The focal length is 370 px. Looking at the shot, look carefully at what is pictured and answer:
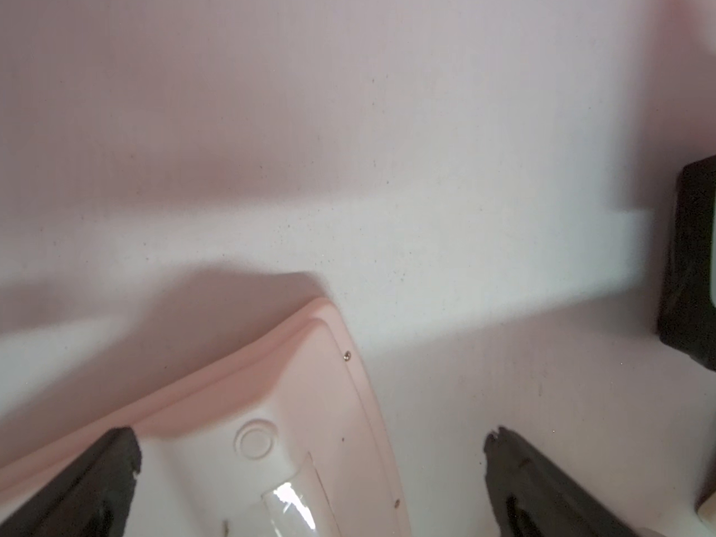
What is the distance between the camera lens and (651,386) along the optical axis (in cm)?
28.5

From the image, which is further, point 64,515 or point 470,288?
point 470,288

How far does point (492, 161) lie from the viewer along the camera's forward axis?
18.8 cm

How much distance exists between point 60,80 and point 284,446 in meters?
0.125

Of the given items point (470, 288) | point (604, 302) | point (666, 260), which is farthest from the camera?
point (666, 260)

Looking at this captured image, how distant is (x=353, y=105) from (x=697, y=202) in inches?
9.05

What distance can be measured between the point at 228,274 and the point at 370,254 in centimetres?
6.0

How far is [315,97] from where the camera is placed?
0.139 meters

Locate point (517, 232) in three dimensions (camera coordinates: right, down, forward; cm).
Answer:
(7.9, -1.8, 20.1)

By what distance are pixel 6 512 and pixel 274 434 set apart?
77 mm

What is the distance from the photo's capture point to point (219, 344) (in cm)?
13.4

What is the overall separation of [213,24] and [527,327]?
199 millimetres

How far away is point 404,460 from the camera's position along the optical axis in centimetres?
18.5

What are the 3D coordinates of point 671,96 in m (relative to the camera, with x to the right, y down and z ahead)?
(0.193, -0.102, 0.256)

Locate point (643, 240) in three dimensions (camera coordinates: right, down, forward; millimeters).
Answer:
(175, -18, 259)

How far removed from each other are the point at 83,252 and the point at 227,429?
68 millimetres

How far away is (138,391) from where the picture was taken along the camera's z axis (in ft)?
0.404

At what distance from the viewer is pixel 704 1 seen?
0.263m

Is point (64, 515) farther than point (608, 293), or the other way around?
point (608, 293)

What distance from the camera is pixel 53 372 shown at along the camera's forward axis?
10.9 centimetres

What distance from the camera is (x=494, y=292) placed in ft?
0.652

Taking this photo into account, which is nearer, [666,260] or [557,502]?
[557,502]

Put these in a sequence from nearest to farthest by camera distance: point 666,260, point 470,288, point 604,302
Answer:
point 470,288 < point 604,302 < point 666,260
